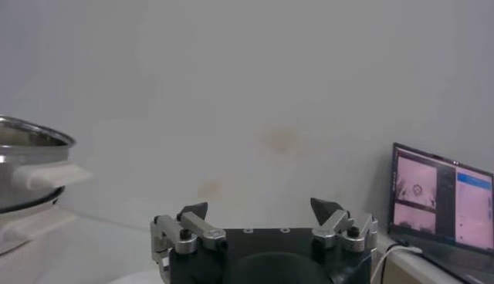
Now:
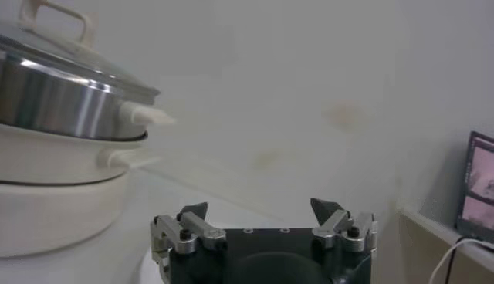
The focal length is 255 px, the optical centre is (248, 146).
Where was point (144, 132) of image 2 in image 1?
[57, 188]
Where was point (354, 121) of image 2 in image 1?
[291, 143]
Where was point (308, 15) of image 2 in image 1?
[236, 46]
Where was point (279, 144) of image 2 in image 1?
[221, 173]
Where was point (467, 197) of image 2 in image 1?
[396, 203]
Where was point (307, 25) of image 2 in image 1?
[236, 56]
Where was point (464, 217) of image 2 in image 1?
[395, 222]
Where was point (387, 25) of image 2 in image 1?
[311, 52]
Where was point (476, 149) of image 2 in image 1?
[399, 158]
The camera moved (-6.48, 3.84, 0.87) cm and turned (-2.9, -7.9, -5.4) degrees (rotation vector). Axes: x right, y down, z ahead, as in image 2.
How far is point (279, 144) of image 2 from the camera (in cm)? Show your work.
Same point in image 1: (221, 173)
Lens distortion: small
Corrected for the turn = (221, 173) rotated by (2.9, 7.9, 5.4) degrees = (254, 159)
Parallax in x = 254 - 279 = -25 px
Pixels from centre = 254 - 248 = 6 px
Depth = (focal length × move right - pixels from centre × move ahead) / parallax = (255 × (-6.48) - 6 × 0.87) / (-25) = (-1652.4 - 5.22) / (-25) = -1657.62 / (-25) = 66.3 cm
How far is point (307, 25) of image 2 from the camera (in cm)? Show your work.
Same point in image 1: (236, 56)
Lens distortion: small
Corrected for the turn = (236, 56) rotated by (2.9, 7.9, 5.4) degrees = (281, 42)
Parallax in x = 281 - 307 = -26 px
Pixels from centre = 281 - 248 = 33 px
Depth = (focal length × move right - pixels from centre × move ahead) / parallax = (255 × (-6.48) - 33 × 0.87) / (-26) = (-1652.4 - 28.71) / (-26) = -1681.11 / (-26) = 64.7 cm
